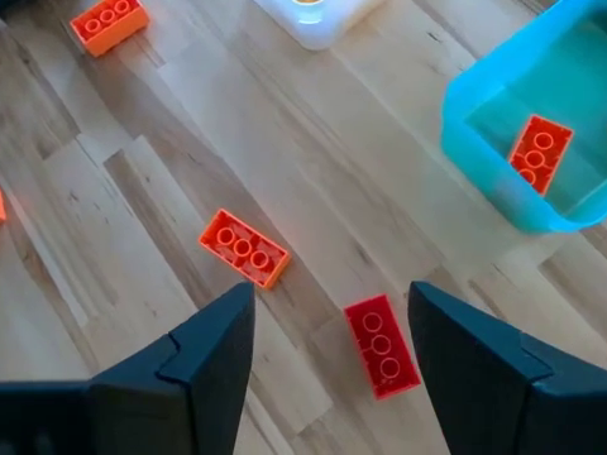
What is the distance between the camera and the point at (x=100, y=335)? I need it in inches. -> 12.8 inches
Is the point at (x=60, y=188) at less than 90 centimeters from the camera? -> Yes
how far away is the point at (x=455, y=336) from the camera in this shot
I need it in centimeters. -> 8.0 centimeters
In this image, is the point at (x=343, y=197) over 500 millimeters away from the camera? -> No
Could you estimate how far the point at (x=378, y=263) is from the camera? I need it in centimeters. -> 31.8 centimeters
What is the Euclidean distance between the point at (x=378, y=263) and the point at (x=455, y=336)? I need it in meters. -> 0.240 meters
